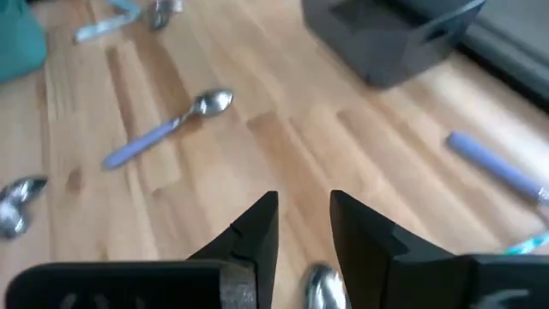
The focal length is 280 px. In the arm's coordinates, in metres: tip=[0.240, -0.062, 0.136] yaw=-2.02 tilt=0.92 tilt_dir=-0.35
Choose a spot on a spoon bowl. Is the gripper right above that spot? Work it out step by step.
Spoon bowl: at (324, 287)
Going straight down, the gripper lands at: (313, 271)
Error right in the picture: about 0.008 m
Error up in the picture: about -0.013 m
Picture right, in the arm's axes = (cos(yaw), sin(yaw)) = (cos(-2.02), sin(-2.02)) = (-0.434, -0.901)
Picture up, in the arm's axes = (-sin(yaw), cos(yaw)) = (0.901, -0.434)
Move = error right * picture right + error up * picture up = 0.008 * (-0.434, -0.901) + (-0.013) * (0.901, -0.434) = (-0.015, -0.002) m
Target = tip + move = (0.240, -0.062) + (-0.015, -0.002) = (0.225, -0.064) m
Length of the move = sqrt((-0.015)^2 + (-0.002)^2) = 0.015 m
Lined up (within 0.02 m)? 0.015 < 0.02, so yes
